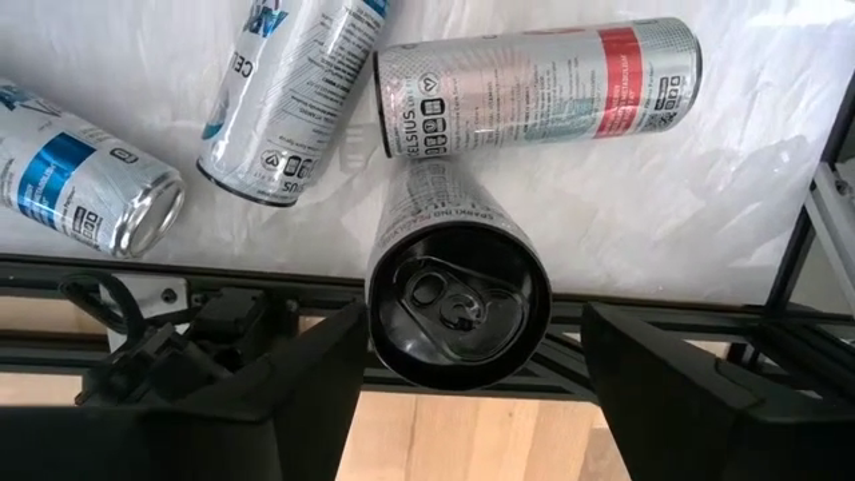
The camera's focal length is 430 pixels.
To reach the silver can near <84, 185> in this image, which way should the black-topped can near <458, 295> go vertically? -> up
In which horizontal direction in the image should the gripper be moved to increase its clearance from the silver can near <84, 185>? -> right
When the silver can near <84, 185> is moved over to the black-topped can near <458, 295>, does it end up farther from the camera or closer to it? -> closer
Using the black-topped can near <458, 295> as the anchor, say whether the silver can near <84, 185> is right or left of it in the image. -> left
